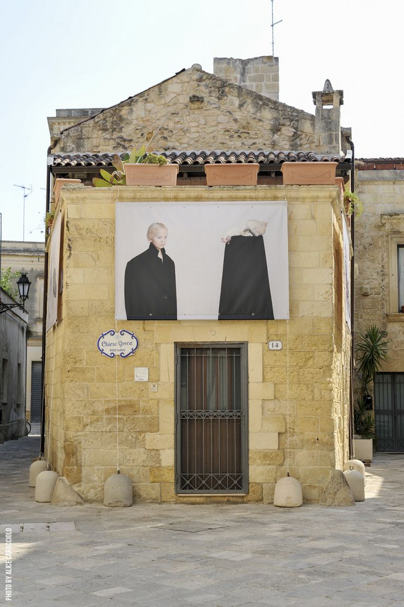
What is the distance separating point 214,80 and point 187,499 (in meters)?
11.1

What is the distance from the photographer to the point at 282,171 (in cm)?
1098

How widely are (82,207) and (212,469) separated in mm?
3995

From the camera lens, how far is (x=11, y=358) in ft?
84.6

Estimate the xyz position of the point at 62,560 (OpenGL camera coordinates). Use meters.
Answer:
(-1.21, -2.24, -6.91)

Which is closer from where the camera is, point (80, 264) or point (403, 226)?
point (80, 264)

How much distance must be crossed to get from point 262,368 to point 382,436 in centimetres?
1121

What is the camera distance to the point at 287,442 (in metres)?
10.5

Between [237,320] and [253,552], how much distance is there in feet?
13.1

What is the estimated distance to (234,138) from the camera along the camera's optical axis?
1823cm

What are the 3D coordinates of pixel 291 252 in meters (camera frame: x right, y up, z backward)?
(1.22, 0.69, -10.84)

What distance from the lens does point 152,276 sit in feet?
35.4

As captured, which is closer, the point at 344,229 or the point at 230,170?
the point at 230,170

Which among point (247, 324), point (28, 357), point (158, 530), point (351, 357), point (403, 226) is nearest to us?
point (158, 530)

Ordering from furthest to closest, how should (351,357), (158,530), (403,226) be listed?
1. (403,226)
2. (351,357)
3. (158,530)

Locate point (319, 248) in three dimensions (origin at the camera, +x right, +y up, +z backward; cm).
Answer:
(161, 75, -1087)

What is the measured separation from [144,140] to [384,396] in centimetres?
915

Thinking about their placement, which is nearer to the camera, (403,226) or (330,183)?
(330,183)

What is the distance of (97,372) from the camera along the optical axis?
1070 cm

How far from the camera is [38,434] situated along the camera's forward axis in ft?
99.1

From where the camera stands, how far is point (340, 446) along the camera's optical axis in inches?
450

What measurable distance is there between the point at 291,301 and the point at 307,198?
4.75 feet

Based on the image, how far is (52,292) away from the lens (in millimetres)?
13406
